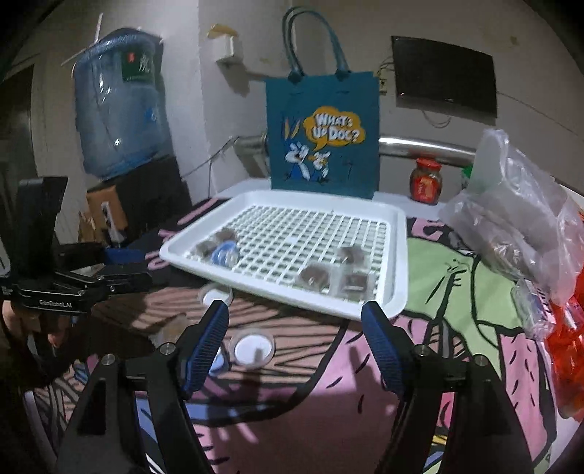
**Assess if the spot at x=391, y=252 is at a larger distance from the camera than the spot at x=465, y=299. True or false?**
true

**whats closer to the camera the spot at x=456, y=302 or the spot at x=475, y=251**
spot at x=456, y=302

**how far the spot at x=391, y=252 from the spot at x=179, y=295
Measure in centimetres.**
28.5

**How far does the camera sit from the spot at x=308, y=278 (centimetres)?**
22.9

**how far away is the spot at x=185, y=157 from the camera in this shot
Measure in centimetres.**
59.6

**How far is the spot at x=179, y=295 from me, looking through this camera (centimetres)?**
25.5

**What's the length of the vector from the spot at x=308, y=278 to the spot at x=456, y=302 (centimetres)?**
18.1

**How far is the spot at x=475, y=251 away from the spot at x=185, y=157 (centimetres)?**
75.7

